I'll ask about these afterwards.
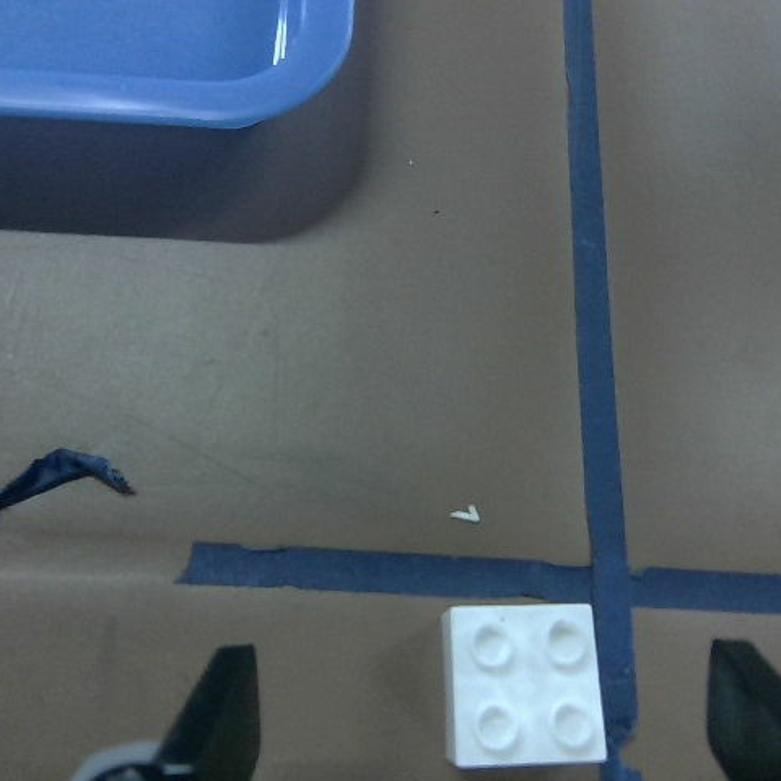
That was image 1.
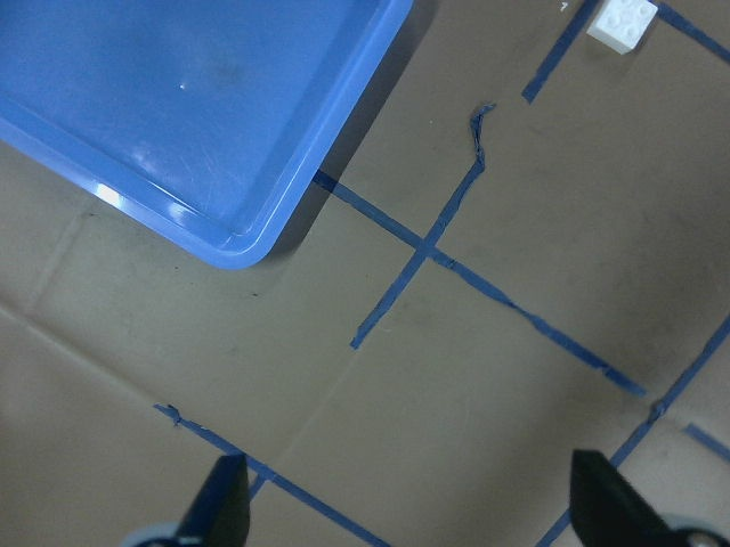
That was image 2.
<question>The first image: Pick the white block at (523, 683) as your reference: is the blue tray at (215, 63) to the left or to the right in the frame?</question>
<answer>Left</answer>
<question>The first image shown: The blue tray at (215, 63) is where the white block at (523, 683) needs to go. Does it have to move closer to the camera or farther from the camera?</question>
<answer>Farther</answer>
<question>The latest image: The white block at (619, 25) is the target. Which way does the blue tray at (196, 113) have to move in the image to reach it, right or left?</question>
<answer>Right</answer>
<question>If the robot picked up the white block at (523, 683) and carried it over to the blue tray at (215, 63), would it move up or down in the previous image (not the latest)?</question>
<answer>Up</answer>
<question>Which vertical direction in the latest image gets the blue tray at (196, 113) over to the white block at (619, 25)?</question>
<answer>Up</answer>
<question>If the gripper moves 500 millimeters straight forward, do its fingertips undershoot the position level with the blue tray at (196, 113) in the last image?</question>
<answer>No</answer>
